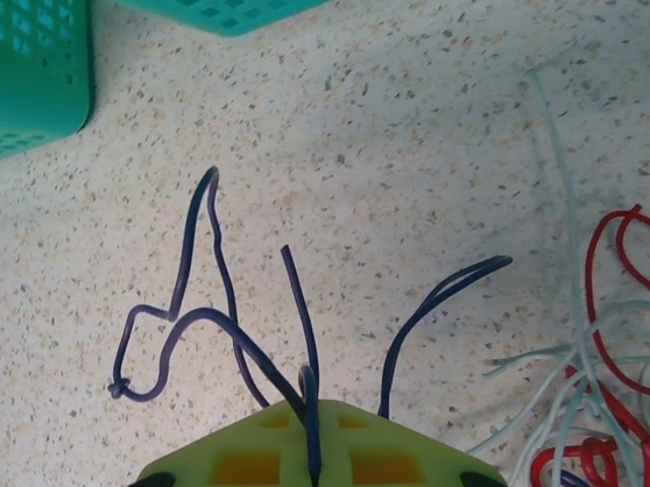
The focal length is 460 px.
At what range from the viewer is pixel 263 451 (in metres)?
0.070

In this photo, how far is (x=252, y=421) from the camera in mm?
79

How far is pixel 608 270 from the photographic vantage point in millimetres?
144

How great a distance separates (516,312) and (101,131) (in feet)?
0.680

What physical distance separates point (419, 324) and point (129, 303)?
5.33 inches

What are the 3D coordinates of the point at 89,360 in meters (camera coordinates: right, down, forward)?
(-0.117, 0.058, 0.219)

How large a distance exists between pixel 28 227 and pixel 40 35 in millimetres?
102

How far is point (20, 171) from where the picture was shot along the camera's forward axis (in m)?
0.247

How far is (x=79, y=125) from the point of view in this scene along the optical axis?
22.2 cm

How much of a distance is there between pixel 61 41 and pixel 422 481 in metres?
0.234

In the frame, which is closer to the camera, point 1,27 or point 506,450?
point 506,450

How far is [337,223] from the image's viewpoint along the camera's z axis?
0.178 metres

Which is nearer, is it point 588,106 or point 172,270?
point 588,106

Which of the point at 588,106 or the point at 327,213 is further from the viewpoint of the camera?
the point at 327,213

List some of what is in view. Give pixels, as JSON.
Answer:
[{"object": "blue cable", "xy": [302, 309]}]

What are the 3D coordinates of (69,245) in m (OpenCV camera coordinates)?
(-0.132, 0.001, 0.229)

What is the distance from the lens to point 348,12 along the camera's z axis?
18.3cm

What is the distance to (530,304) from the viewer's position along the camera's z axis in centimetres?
15.1
